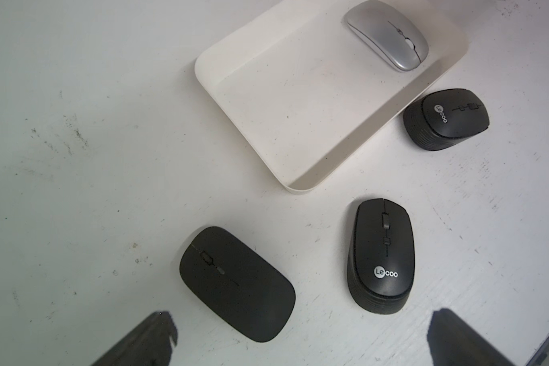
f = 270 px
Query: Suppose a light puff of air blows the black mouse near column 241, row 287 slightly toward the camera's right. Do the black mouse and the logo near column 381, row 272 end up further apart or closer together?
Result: Closer together
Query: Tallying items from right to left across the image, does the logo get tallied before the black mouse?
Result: Yes
